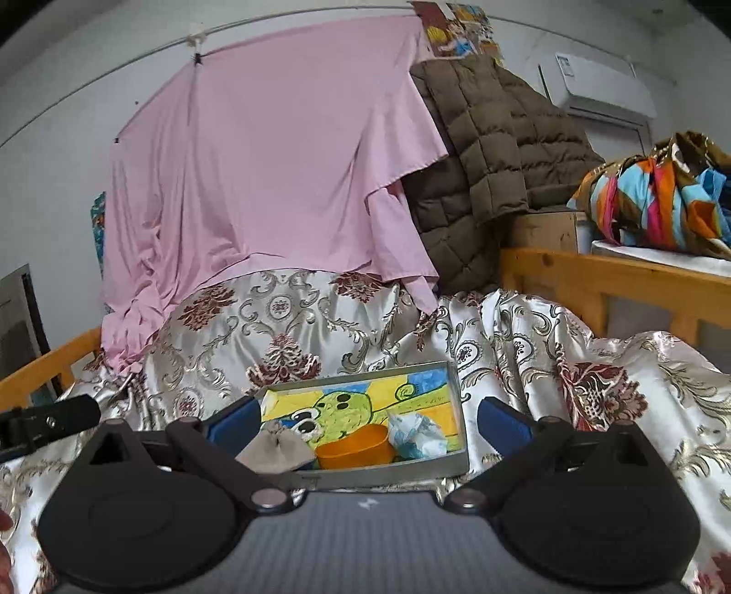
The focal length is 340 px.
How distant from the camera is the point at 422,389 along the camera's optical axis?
547 mm

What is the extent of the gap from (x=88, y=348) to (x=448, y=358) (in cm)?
93.1

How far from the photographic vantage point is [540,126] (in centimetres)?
69.9

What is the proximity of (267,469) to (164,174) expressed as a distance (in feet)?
3.607

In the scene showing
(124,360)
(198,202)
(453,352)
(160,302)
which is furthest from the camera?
(198,202)

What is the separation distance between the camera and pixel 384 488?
35.0cm

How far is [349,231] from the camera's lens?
1053mm

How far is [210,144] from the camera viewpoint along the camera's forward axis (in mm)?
959

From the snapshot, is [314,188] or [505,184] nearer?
[505,184]

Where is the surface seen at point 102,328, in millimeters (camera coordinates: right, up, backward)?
(-786, -29, -767)

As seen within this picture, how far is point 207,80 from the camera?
3.027 ft

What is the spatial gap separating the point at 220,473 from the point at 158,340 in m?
0.803

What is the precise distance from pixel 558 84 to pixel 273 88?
1210mm

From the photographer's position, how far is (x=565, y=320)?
44.1 centimetres

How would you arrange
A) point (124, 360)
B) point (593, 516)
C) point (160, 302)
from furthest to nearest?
point (160, 302) → point (124, 360) → point (593, 516)

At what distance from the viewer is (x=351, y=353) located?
25.85 inches

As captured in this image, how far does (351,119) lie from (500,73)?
521mm

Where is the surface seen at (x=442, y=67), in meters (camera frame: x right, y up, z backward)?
(0.190, 0.661, -0.701)

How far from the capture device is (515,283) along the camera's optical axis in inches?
27.32

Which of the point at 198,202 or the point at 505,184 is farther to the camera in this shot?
the point at 198,202

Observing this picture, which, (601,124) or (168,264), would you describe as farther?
(601,124)

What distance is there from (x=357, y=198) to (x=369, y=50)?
0.628 metres

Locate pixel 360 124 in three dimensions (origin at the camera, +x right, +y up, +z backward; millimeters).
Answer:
(-32, 660, -1020)
